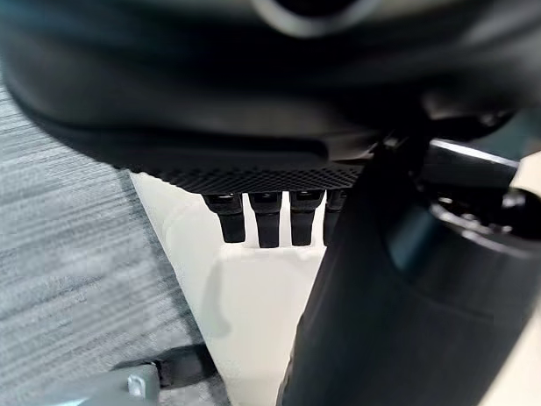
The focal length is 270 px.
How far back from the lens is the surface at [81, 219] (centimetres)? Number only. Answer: 62.2
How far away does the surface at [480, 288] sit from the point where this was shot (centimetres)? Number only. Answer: 4.9
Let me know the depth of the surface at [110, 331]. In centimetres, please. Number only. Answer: 55.0
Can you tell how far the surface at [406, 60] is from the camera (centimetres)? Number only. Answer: 4.5
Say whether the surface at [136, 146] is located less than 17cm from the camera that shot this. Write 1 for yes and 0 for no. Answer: 1
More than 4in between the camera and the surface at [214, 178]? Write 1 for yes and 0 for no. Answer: 0
